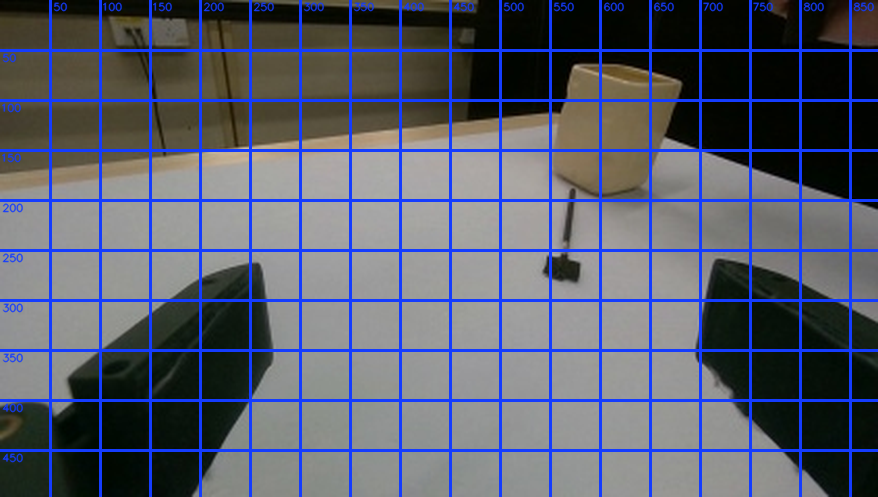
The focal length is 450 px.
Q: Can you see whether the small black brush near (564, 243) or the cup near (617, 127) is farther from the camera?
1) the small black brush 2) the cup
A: 2)
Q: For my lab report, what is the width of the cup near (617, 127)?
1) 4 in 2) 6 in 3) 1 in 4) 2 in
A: 1)
